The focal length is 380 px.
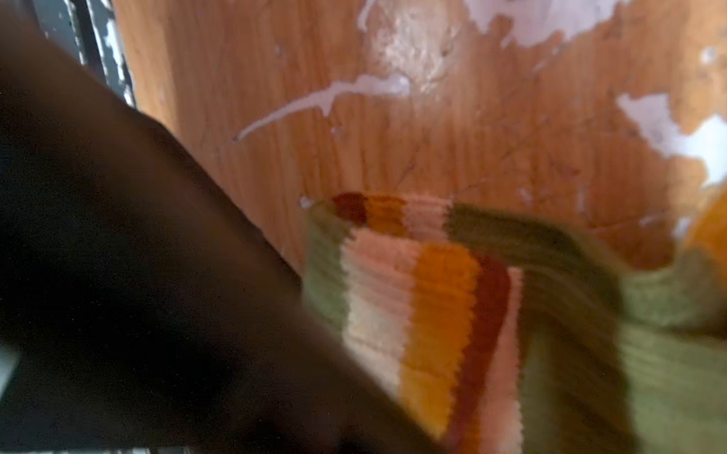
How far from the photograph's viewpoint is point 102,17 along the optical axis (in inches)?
5.00

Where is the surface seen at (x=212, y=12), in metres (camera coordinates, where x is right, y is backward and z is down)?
(-0.038, -0.102, -0.051)

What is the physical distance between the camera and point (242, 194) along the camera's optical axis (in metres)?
0.108

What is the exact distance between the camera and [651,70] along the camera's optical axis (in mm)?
61

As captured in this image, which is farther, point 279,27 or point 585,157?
point 279,27

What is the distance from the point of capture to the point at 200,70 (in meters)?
0.108

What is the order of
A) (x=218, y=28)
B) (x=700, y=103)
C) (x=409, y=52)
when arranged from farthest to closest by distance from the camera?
(x=218, y=28), (x=409, y=52), (x=700, y=103)

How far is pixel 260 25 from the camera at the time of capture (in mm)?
96

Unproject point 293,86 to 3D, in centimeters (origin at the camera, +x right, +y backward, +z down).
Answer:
(-1.6, -9.4, -3.1)

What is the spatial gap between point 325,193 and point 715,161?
0.076m

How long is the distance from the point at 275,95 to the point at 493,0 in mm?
54

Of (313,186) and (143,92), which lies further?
(143,92)

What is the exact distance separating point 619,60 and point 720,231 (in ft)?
0.101

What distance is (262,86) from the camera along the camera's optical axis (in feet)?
0.324

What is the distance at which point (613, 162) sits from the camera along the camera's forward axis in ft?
0.214

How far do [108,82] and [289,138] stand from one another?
7.6cm

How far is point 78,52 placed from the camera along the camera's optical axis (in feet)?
0.448
